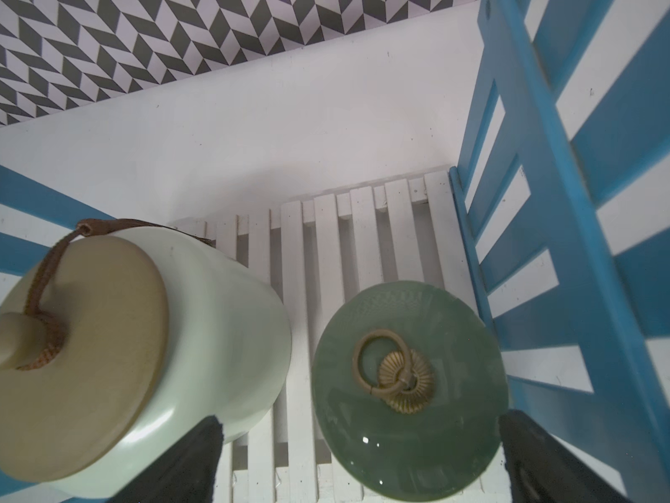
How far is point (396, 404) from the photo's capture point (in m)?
0.111

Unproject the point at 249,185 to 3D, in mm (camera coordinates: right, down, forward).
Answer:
(-88, -63, 294)

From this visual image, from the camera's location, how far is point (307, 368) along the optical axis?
0.219 m

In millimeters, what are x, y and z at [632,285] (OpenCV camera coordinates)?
(86, 9, 80)

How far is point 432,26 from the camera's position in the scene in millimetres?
319

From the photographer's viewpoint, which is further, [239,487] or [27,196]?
[239,487]

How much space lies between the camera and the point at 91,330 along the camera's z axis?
0.129 meters

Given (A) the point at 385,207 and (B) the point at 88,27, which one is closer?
(A) the point at 385,207

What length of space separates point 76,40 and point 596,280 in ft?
1.625

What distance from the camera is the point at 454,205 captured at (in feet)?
0.755

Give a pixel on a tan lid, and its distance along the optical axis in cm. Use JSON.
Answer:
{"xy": [110, 335], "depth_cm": 12.8}

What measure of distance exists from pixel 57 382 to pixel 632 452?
0.714 ft

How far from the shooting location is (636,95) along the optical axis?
0.239 feet

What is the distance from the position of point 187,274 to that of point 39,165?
1.289ft

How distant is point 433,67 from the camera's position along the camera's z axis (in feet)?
0.988

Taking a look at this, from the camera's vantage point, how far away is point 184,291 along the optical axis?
5.42 inches

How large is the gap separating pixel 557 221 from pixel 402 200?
0.145 metres

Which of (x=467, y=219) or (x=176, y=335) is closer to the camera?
(x=176, y=335)
